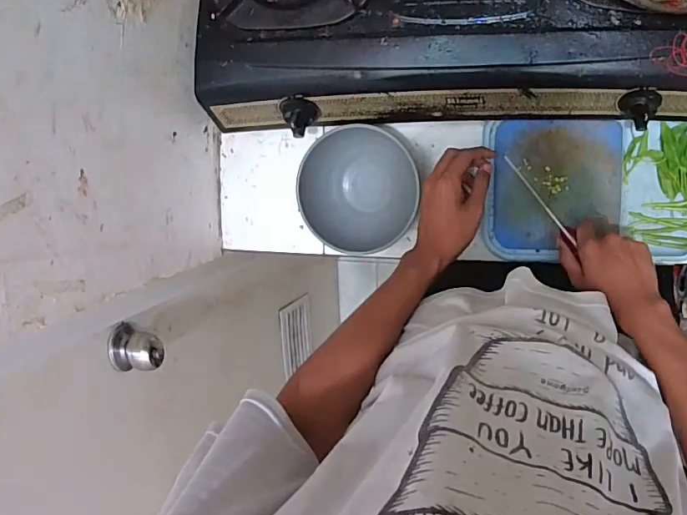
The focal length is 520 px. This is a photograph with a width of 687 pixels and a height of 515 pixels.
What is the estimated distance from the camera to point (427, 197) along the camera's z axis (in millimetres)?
586

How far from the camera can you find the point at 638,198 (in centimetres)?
59.6

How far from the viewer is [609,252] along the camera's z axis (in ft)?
1.672

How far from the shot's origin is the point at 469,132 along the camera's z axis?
0.641 metres

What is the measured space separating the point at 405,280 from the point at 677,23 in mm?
429

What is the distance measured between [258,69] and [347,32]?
0.402 feet

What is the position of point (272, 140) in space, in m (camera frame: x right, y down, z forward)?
(-0.110, -0.167, 0.746)

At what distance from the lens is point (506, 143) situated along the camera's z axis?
61.8 cm

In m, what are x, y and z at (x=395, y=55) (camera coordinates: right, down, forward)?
(0.050, -0.227, 0.552)

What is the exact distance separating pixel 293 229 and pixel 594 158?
0.438 meters

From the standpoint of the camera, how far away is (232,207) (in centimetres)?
78.7

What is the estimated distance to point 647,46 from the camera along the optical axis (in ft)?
1.507

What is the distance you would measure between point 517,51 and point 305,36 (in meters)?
0.252

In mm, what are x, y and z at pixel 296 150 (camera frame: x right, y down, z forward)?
(-73, -152, 742)

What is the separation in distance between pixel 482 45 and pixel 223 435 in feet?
1.520

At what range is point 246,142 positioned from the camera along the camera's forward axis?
30.15 inches

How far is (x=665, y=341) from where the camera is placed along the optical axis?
16.90 inches
